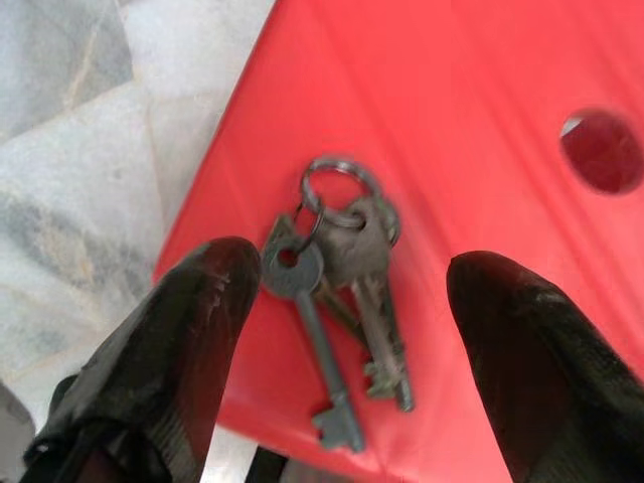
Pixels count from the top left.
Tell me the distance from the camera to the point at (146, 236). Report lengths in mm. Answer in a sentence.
In camera coordinates, the point at (146, 236) has a depth of 571 mm.

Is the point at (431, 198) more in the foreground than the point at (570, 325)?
Nope

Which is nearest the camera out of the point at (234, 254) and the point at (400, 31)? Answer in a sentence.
Measured from the camera, the closer of the point at (234, 254) and the point at (400, 31) is the point at (234, 254).

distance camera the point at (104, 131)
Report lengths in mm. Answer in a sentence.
Judging by eye, the point at (104, 131) is 598 mm from the camera.

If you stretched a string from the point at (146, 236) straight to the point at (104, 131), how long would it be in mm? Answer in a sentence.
The distance of the point at (146, 236) from the point at (104, 131) is about 176 mm.

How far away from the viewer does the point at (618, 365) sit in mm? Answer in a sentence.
Judging by eye, the point at (618, 365) is 58 mm from the camera.

